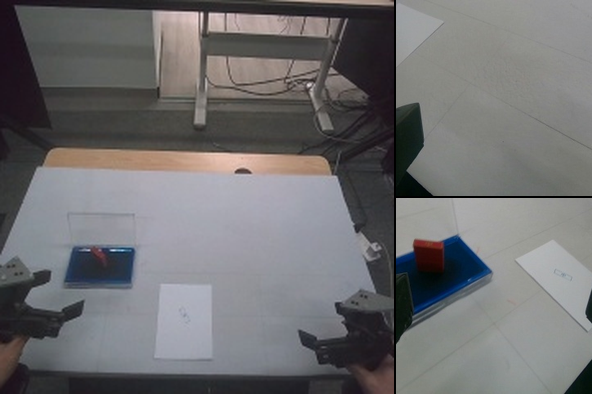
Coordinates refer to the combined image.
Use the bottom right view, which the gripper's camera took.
How far away does the red block at pixel (429, 255) sit from the point where this was shot?
approximately 204 millimetres
Could you tell me whether the red block at pixel (429, 255) would fit into a gap 20 millimetres wide? Answer yes or no.
no
Need depth of the blue case at pixel (477, 268) from the camera.
approximately 245 millimetres
